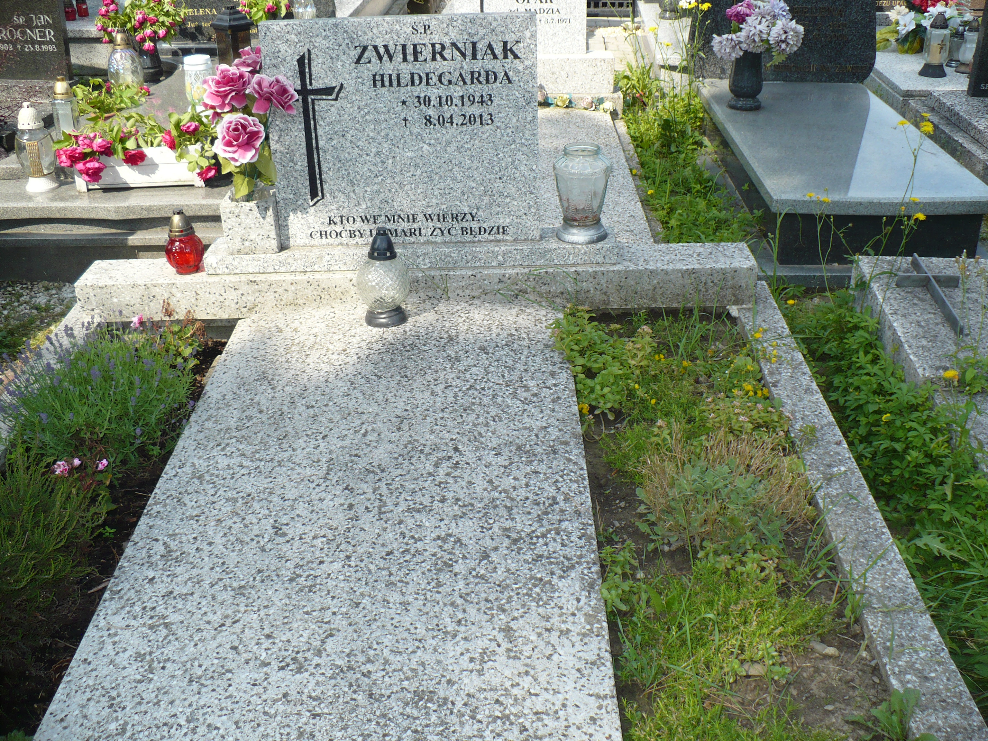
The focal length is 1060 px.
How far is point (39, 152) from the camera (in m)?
3.178
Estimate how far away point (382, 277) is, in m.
2.480
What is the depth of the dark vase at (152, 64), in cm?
456.7
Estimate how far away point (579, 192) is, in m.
2.529
